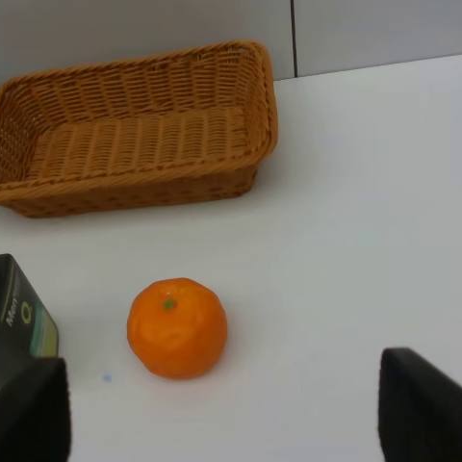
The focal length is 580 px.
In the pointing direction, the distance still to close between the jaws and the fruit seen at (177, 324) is 0.240 meters.
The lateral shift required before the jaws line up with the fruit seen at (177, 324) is 0.021 meters to the left.
